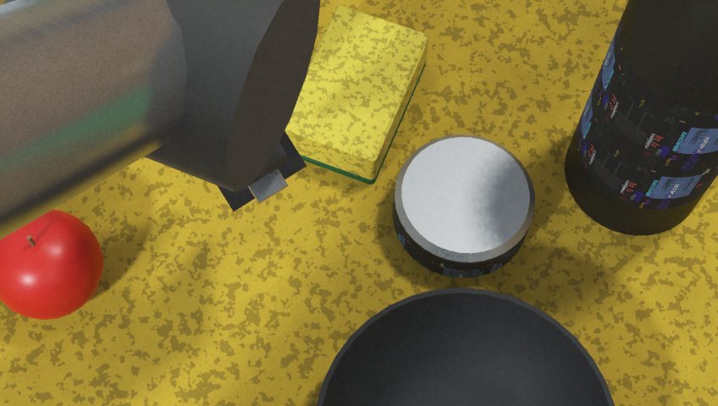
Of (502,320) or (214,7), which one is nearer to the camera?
(214,7)

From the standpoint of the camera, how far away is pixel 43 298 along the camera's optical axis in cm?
62.3

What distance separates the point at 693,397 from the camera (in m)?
0.654

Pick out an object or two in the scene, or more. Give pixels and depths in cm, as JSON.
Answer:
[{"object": "sponge", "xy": [356, 93], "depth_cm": 69.5}]

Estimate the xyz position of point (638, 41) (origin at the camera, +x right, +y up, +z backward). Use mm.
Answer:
(138, 80, -549)

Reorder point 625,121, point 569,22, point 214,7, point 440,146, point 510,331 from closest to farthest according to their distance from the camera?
point 214,7, point 625,121, point 510,331, point 440,146, point 569,22

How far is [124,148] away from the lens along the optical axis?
0.314 meters

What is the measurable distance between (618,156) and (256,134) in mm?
315

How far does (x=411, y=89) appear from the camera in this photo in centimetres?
71.7

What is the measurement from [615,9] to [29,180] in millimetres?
570

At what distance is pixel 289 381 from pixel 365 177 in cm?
13.7

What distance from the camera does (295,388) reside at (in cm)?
65.2

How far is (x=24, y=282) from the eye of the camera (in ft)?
2.032

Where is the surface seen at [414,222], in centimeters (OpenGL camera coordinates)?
(3.3, -1.1, -66.0)

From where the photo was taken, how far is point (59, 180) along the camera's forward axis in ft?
0.944

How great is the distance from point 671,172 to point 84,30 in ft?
1.312

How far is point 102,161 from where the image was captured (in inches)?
12.02

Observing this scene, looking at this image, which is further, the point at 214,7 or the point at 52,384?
the point at 52,384
